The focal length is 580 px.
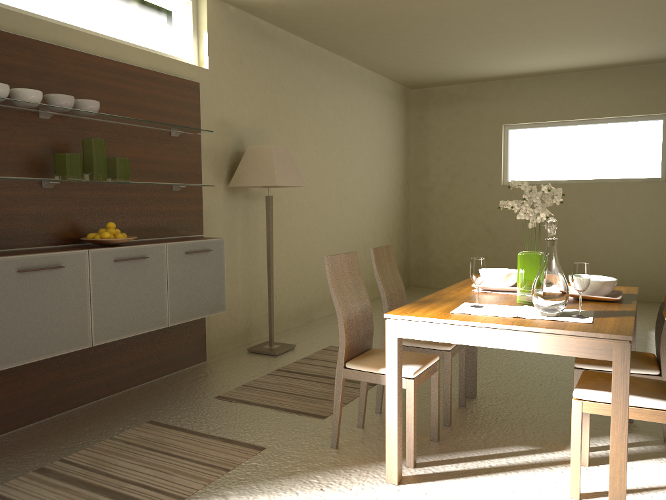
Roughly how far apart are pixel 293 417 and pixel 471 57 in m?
5.06

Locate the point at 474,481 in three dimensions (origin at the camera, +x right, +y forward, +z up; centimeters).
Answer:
(66, 270, -107)

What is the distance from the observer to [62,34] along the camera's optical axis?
3.60 metres

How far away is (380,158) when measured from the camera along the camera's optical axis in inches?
310

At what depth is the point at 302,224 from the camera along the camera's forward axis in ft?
20.2

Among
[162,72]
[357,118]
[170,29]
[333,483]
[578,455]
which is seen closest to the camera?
[578,455]

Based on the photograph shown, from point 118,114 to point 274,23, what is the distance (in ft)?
7.20

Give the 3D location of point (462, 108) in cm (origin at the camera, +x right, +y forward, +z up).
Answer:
(188, 845, 205)

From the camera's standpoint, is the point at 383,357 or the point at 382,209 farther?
the point at 382,209

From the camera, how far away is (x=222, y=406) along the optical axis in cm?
375

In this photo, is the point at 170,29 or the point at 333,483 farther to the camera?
the point at 170,29

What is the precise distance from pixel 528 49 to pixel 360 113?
6.80ft

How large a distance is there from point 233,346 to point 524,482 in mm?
3067

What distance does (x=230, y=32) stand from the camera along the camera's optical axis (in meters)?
5.02

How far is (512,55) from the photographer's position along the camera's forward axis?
267 inches

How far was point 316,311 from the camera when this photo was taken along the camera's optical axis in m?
6.48

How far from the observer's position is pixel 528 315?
8.40ft

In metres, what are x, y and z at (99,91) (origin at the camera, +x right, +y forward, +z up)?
(-1.52, 3.80, 1.03)

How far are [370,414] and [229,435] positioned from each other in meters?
0.87

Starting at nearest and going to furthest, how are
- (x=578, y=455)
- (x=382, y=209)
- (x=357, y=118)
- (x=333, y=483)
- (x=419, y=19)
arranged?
1. (x=578, y=455)
2. (x=333, y=483)
3. (x=419, y=19)
4. (x=357, y=118)
5. (x=382, y=209)

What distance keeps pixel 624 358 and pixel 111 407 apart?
3012 mm

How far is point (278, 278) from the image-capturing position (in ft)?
19.0
